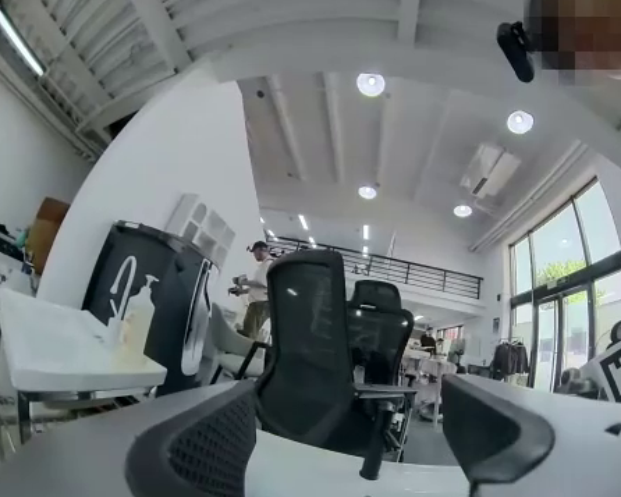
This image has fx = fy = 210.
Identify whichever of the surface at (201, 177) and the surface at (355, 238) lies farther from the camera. the surface at (355, 238)
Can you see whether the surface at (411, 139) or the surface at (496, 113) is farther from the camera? the surface at (411, 139)
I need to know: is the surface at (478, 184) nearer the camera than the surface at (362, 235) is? yep
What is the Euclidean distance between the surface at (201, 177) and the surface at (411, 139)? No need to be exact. 16 feet
